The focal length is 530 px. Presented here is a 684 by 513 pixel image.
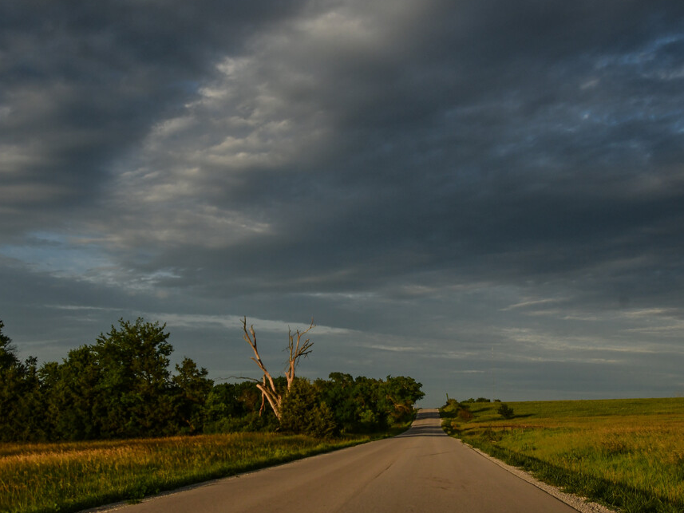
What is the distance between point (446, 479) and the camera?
50.8ft

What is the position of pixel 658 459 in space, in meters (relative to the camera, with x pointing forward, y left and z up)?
(18.13, -10.77, -6.91)

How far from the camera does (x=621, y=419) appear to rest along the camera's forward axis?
7586cm

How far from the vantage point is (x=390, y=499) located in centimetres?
1105

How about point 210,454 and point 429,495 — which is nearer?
point 429,495

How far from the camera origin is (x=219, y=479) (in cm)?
1562

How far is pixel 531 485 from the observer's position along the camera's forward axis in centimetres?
1420

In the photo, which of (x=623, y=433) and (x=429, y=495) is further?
(x=623, y=433)

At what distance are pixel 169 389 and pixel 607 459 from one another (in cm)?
4037

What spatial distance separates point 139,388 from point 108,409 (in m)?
3.20

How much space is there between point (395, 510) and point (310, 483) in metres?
5.04

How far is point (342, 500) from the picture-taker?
35.4 feet

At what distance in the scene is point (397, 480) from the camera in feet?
48.9

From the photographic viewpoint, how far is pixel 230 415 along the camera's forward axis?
5390 centimetres

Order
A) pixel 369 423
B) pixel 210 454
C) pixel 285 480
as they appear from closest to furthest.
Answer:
1. pixel 285 480
2. pixel 210 454
3. pixel 369 423

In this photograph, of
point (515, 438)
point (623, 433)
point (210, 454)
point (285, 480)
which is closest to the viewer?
point (285, 480)

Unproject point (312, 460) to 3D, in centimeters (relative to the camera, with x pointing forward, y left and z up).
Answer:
(2389, 136, -935)

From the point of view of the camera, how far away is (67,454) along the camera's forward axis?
2267cm

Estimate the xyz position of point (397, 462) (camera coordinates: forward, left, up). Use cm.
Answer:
(2211, -234, -868)

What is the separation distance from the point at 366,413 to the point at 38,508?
62010mm

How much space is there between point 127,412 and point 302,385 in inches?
713

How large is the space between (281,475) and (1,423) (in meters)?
47.2

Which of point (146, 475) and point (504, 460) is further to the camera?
point (504, 460)
